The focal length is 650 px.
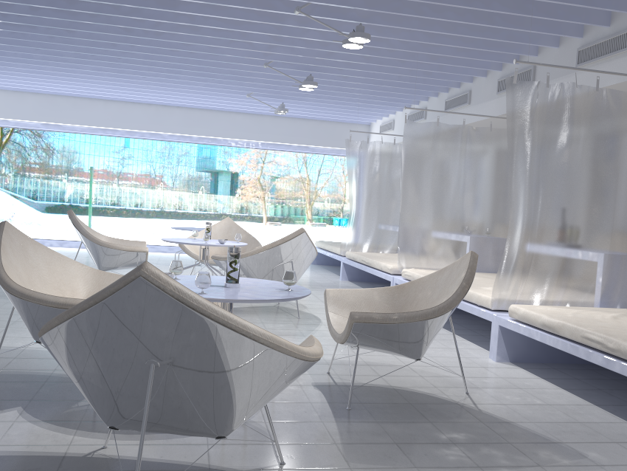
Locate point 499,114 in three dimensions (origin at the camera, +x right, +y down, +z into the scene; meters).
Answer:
(1.90, -1.23, 6.67)

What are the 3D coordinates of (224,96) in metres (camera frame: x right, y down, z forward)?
(-1.30, -2.04, 9.61)

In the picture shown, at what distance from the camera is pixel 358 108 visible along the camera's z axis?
1000 cm

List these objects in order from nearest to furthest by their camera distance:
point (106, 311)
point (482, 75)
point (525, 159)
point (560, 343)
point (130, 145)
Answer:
point (106, 311)
point (560, 343)
point (525, 159)
point (482, 75)
point (130, 145)

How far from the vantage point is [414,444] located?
2635 mm

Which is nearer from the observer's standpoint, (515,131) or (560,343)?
(560,343)

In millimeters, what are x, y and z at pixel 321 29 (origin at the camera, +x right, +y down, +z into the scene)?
(67, -1764, 5608)

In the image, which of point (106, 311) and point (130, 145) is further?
point (130, 145)

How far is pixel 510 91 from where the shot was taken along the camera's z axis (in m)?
4.27

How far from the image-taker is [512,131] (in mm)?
4318

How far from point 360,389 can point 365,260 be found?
419cm

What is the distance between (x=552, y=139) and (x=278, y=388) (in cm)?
312

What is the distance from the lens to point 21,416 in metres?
2.67

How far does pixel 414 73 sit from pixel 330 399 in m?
4.92

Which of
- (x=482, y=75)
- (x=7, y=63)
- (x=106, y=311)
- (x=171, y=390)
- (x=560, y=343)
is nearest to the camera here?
(x=106, y=311)

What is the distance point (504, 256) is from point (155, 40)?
428 cm

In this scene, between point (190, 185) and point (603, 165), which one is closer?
point (603, 165)

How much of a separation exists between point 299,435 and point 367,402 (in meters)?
0.62

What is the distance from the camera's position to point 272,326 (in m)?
5.01

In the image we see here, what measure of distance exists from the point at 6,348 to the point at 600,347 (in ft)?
10.7

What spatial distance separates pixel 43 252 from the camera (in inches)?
134

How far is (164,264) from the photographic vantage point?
9.14 meters

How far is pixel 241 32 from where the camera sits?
617 cm
